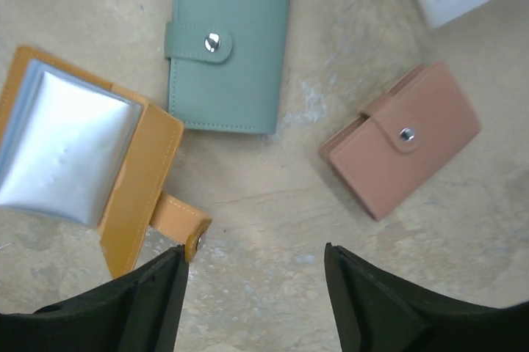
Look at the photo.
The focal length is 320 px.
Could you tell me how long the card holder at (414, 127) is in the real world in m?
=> 0.108 m.
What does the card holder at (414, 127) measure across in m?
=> 0.072 m.
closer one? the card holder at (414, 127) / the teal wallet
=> The teal wallet.
